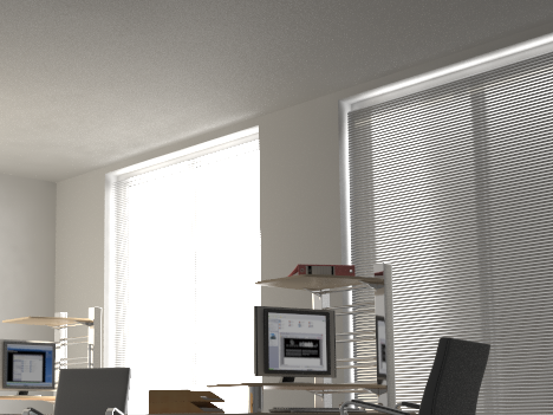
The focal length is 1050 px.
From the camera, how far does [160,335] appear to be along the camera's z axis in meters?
8.65

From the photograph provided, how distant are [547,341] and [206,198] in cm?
341

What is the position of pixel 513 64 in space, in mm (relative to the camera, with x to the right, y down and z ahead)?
(1426, -858, 6565)

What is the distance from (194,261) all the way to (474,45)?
121 inches

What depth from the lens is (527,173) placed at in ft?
21.0

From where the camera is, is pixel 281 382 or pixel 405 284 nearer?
pixel 281 382

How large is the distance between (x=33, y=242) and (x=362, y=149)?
12.4 ft

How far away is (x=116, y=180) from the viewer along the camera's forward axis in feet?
31.2

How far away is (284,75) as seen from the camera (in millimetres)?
7110

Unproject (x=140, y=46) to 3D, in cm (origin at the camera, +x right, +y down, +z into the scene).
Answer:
(-84, -99, 651)

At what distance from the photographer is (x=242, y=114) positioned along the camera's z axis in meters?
7.95

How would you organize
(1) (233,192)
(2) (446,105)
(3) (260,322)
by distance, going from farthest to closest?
(1) (233,192) → (2) (446,105) → (3) (260,322)

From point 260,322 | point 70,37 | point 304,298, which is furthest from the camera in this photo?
point 304,298

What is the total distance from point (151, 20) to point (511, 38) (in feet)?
7.10

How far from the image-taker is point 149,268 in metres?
8.92

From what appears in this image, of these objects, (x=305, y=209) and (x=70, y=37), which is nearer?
(x=70, y=37)

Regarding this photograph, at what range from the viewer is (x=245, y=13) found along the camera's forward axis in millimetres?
6055

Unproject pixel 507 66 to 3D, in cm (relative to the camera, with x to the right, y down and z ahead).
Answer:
(140, -85, 659)

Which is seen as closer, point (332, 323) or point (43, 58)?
point (332, 323)

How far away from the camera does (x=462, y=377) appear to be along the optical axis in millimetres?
4708

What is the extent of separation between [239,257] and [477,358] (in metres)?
3.53

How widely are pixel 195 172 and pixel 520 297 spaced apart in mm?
3368

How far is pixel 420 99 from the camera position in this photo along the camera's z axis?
23.1 feet
